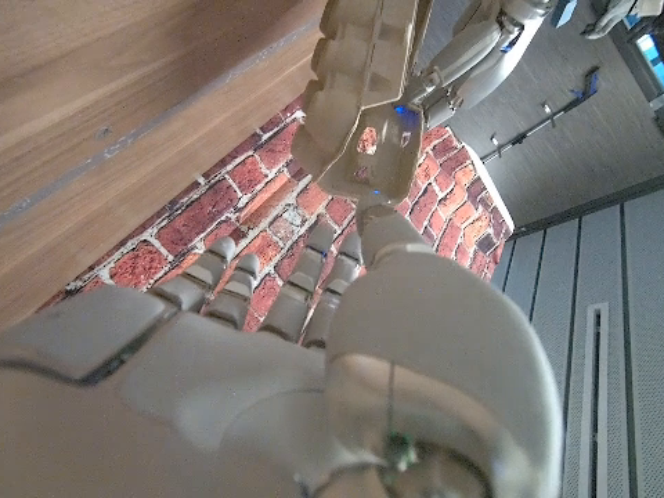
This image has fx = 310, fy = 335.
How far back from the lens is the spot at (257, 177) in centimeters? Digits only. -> 70
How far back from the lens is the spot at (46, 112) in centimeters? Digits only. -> 20
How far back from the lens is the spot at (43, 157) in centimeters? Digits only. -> 22
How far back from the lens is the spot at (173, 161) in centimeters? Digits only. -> 44
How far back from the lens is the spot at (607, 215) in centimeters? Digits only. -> 200
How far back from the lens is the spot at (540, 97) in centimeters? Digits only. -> 189
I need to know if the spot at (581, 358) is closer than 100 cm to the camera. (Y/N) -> N
